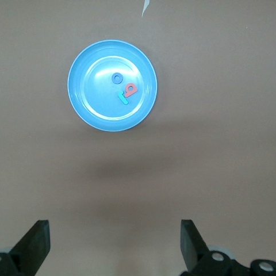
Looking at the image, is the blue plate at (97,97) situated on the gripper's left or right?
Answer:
left
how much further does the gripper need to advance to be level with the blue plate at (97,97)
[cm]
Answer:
36.6
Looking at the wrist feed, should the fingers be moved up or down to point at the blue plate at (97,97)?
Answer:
up
